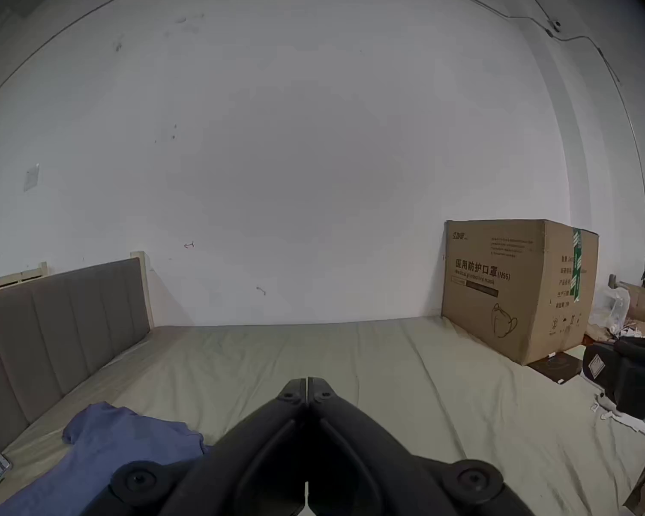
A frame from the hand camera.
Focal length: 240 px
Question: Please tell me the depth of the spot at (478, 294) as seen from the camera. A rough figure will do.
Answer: 91 centimeters

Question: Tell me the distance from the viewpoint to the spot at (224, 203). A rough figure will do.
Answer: 102 centimeters

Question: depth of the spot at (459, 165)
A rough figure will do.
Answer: 113 centimeters

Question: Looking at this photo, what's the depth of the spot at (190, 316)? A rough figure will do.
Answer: 104 centimeters

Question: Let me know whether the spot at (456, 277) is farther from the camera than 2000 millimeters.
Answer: No

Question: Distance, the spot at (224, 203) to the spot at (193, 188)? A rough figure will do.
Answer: 18 centimeters

